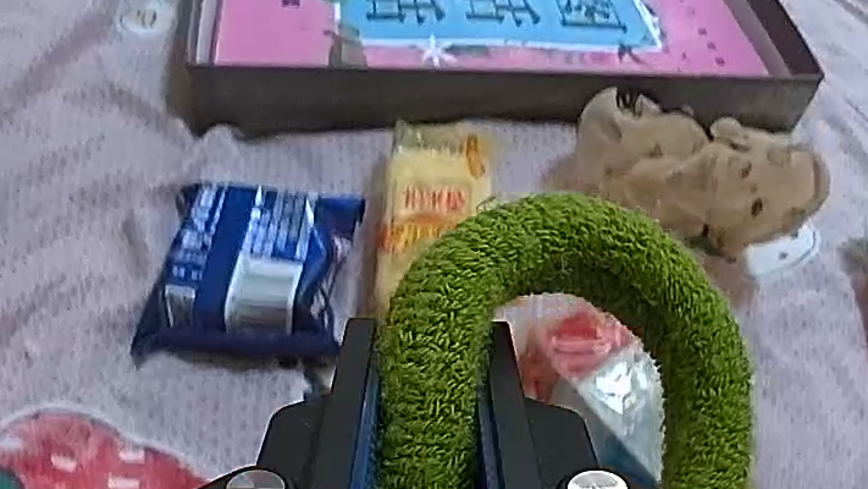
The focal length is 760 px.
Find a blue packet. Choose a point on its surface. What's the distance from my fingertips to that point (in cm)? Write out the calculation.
Where the fingertips would meet: pixel (433, 345), depth ~ 13.1 cm
Blue packet: pixel (253, 261), depth ~ 24.1 cm
Ahead = object depth - fingertip depth = 24.1 - 13.1 = 11.0 cm
Right of the fingertips ~ -6.0 cm
Down from the fingertips ~ 0.2 cm
Straight-line distance = sqrt(ahead**2 + right**2 + down**2) = sqrt(11.0**2 + (-6.0)**2 + 0.2**2) = 12.5 cm
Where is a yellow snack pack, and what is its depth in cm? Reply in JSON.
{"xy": [436, 166], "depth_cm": 27.4}
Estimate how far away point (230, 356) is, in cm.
23.7
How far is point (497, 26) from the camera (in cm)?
37.8
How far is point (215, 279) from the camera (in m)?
0.23
